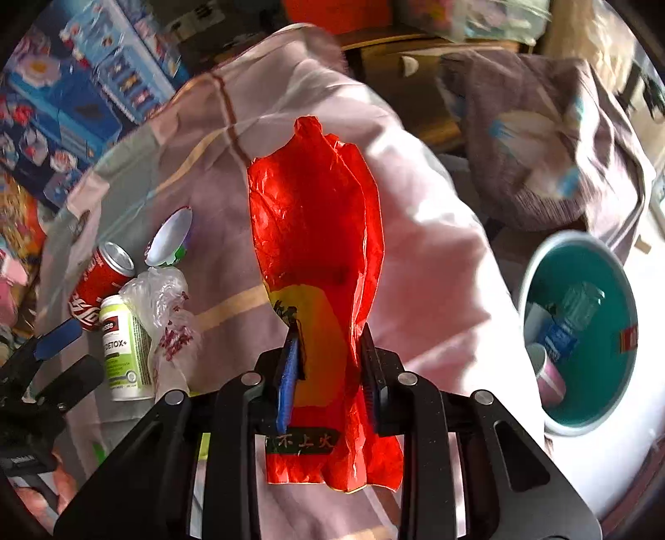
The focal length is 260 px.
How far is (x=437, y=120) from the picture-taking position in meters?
0.515

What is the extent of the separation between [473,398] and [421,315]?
83 mm

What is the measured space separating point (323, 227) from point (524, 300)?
0.683 feet

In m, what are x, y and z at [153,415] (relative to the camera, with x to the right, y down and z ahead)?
(-0.054, 0.045, 0.054)

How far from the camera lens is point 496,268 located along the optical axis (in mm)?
142

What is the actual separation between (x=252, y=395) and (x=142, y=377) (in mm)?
153

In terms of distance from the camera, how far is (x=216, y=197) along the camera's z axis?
9.25 inches

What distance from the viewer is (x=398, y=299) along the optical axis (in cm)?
15.8

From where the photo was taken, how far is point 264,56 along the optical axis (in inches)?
10.61

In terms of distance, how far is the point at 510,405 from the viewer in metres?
0.112

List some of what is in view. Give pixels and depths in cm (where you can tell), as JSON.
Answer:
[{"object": "pink bedsheet", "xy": [437, 258], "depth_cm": 15.1}, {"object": "crumpled red wrapper", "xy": [315, 232], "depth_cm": 13.2}, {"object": "teal bin", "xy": [599, 407]}]

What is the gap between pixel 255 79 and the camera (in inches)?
10.62

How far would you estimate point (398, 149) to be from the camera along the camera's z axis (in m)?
0.175

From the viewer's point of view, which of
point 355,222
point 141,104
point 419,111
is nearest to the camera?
point 355,222

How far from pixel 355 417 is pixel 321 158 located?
0.129 metres

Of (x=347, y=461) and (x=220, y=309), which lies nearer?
(x=347, y=461)

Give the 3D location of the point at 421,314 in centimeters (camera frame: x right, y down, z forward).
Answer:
(5.6, 2.8, 14.6)

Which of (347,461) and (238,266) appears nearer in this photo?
(347,461)
